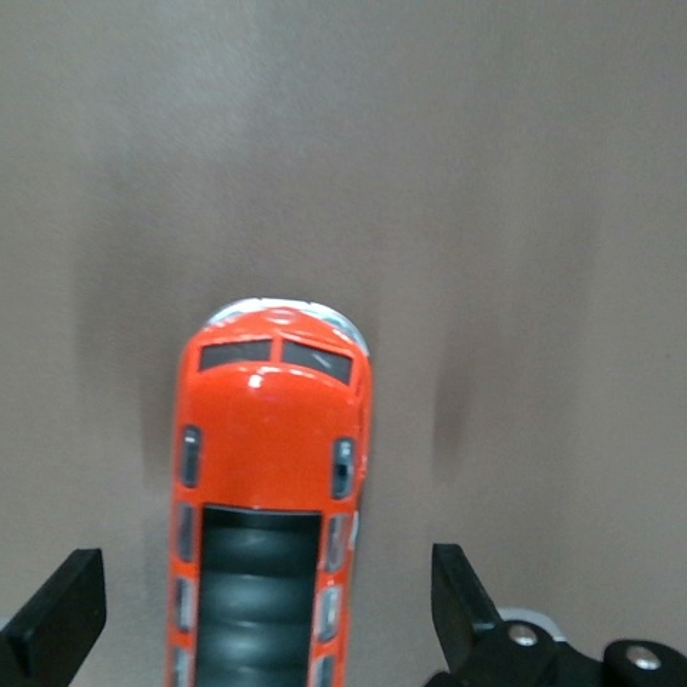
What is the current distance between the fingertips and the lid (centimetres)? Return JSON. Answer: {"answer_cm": null}
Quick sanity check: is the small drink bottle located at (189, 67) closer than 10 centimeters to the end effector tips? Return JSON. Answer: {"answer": null}
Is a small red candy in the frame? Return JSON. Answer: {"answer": false}
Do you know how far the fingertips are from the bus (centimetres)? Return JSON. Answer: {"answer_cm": 5.1}
